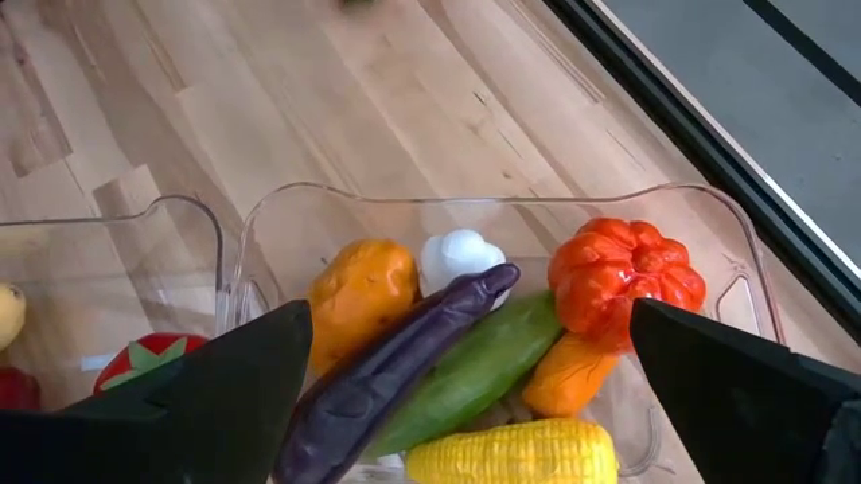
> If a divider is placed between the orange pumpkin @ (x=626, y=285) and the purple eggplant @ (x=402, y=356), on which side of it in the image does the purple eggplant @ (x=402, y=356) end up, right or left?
left
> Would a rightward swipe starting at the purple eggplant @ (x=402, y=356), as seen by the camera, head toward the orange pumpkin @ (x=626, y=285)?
yes
